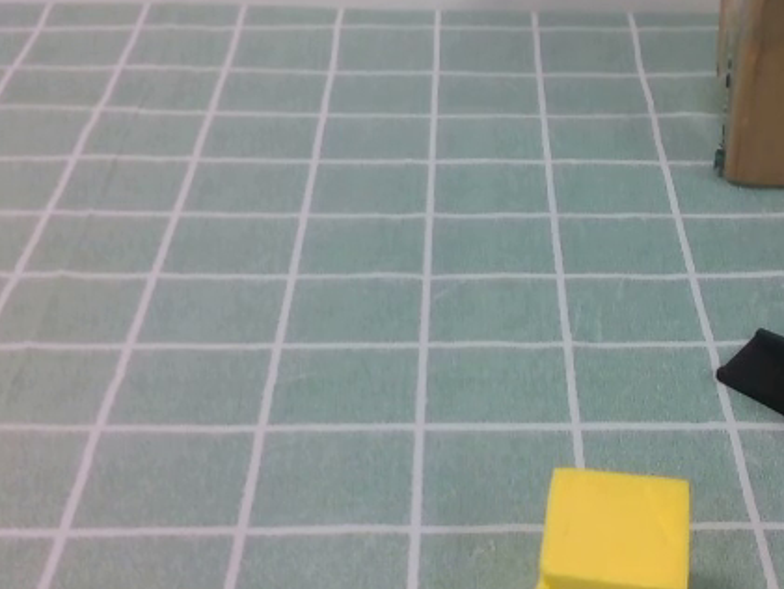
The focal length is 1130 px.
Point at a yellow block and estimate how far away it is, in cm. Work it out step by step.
Position in the image: (613, 569)
Edge pixels: (539, 560), (687, 580)
Size in pixels = √((687 - 539)² + (580 - 560)²) = 149 px
True size ≈ 3.4 cm
Depth = focal length · true size / size in pixels = 1130 · 3.4 / 149 = 25.8 cm
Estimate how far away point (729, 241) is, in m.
0.424
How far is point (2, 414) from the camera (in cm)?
34.9
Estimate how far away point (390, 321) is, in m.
0.385
